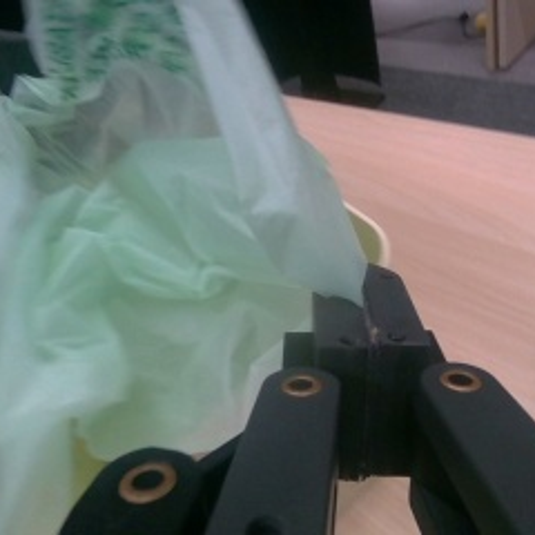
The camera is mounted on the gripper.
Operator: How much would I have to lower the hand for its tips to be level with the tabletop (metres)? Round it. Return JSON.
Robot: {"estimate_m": 0.19}
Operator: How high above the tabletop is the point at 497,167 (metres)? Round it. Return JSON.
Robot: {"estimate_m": 0.00}
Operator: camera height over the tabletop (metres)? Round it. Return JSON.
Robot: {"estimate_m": 0.27}
